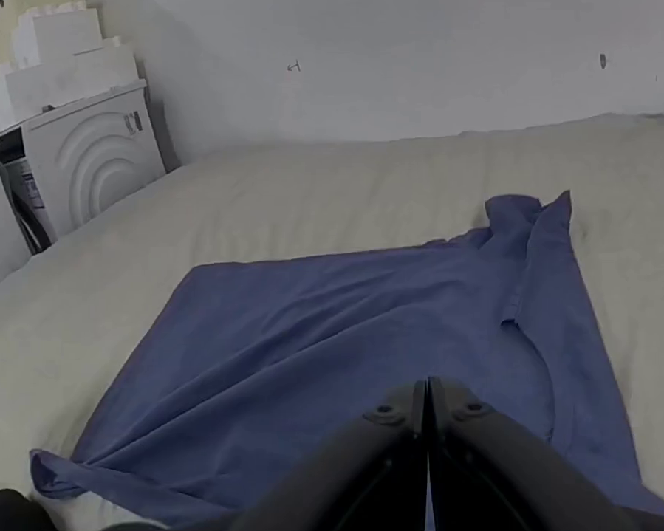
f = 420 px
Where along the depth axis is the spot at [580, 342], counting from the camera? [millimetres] Roughly 361 millimetres.
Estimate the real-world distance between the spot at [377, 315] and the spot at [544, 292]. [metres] Roughly 0.196 metres.
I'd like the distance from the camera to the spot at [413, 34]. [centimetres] Roughly 111.4 centimetres.
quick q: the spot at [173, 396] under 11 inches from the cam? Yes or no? No.
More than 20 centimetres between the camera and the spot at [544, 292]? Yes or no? Yes.
